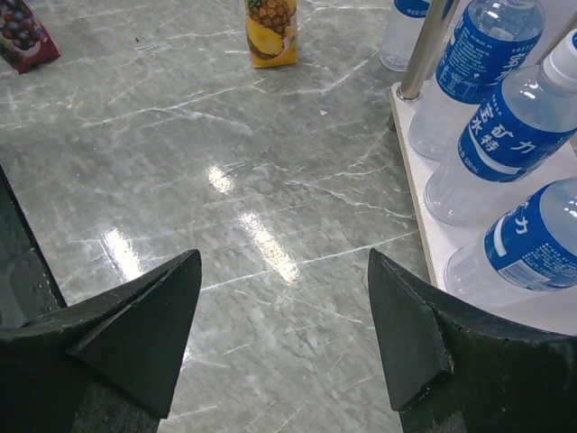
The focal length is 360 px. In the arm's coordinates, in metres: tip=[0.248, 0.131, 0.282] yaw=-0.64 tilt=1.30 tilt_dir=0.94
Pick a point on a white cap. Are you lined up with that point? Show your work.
White cap: pixel (560, 65)
Going straight down, the gripper lands at: (294, 331)
Offset right in the picture ≈ 0.163 m
Offset up in the picture ≈ 0.125 m
Picture right, in the arm's axes = (cos(yaw), sin(yaw)) = (cos(-0.64), sin(-0.64)) = (0.802, -0.597)
Picture up, in the arm's axes = (-sin(yaw), cos(yaw)) = (0.597, 0.802)
Move = offset right · picture right + offset up · picture up = 0.163 · (0.802, -0.597) + 0.125 · (0.597, 0.802) = (0.205, 0.003) m
Target = tip + move = (0.248, 0.131) + (0.205, 0.003) = (0.453, 0.134) m
Length of the move = √(0.205² + 0.003²) = 0.205 m
Lined up (within 0.02 m)? 0.205 ≥ 0.02, so no
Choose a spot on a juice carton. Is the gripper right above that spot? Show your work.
Juice carton: pixel (271, 18)
Going straight down, the gripper lands at: (294, 331)
Offset right in the picture ≈ -0.032 m
Offset up in the picture ≈ 0.389 m
Picture right, in the arm's axes = (cos(yaw), sin(yaw)) = (cos(-0.64), sin(-0.64)) = (0.802, -0.597)
Picture up, in the arm's axes = (-sin(yaw), cos(yaw)) = (0.597, 0.802)
Move = offset right · picture right + offset up · picture up = -0.032 · (0.802, -0.597) + 0.389 · (0.597, 0.802) = (0.207, 0.331) m
Target = tip + move = (0.248, 0.131) + (0.207, 0.331) = (0.455, 0.462) m
Length of the move = √(0.207² + 0.331²) = 0.390 m
Lined up (within 0.02 m)? 0.390 ≥ 0.02, so no
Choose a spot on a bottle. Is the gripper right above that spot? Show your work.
Bottle: pixel (526, 121)
Going straight down, the gripper lands at: (294, 331)
Offset right in the picture ≈ 0.159 m
Offset up in the picture ≈ 0.112 m
Picture right, in the arm's axes = (cos(yaw), sin(yaw)) = (cos(-0.64), sin(-0.64)) = (0.802, -0.597)
Picture up, in the arm's axes = (-sin(yaw), cos(yaw)) = (0.597, 0.802)
Move = offset right · picture right + offset up · picture up = 0.159 · (0.802, -0.597) + 0.112 · (0.597, 0.802) = (0.194, -0.005) m
Target = tip + move = (0.248, 0.131) + (0.194, -0.005) = (0.442, 0.126) m
Length of the move = √(0.194² + (-0.005)²) = 0.194 m
Lined up (within 0.02 m)? 0.194 ≥ 0.02, so no
